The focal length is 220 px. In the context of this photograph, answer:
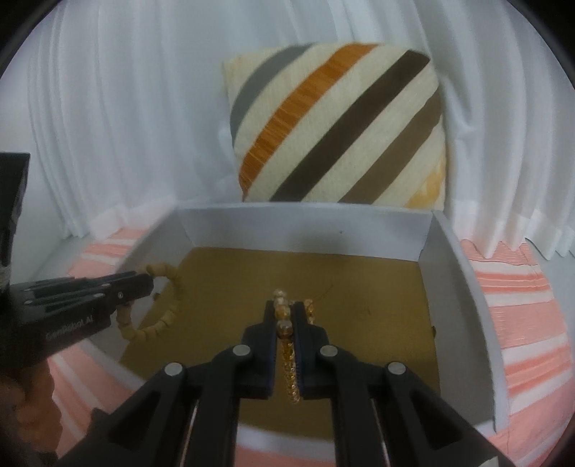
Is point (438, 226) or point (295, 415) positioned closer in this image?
point (295, 415)

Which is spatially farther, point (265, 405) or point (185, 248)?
point (185, 248)

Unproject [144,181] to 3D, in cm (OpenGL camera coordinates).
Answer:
(-34.7, 16.5, -45.5)

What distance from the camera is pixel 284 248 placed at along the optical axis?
0.39m

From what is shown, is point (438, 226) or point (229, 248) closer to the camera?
point (438, 226)

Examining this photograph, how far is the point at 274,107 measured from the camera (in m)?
0.29

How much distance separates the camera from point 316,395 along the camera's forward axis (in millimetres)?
62

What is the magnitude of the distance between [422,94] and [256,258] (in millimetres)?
410

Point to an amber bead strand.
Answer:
[289,363]

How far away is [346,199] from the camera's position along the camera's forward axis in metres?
0.32

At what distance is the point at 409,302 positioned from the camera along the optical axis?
27.6cm

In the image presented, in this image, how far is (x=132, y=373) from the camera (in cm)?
22.4

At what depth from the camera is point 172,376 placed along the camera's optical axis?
54 millimetres

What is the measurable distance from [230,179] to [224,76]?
216 millimetres

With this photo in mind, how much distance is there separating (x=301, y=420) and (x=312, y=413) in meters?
0.01

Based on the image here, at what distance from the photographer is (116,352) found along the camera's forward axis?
0.24 metres

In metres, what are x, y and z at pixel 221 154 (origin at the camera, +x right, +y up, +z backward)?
(-0.124, 0.186, -0.402)

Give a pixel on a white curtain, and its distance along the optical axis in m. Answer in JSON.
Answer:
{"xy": [125, 107], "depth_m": 0.328}

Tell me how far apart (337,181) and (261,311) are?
217 mm
